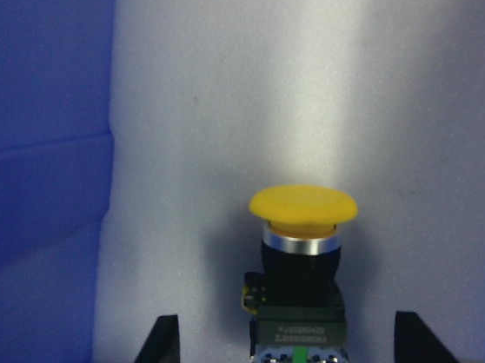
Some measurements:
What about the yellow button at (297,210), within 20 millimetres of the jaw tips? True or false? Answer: False.
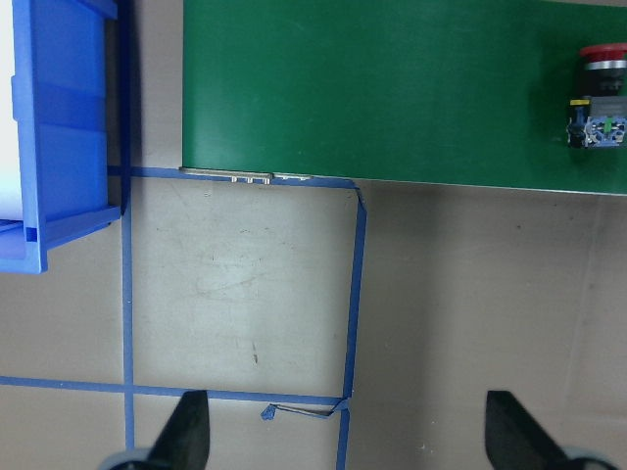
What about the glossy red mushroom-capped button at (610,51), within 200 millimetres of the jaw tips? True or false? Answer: False.
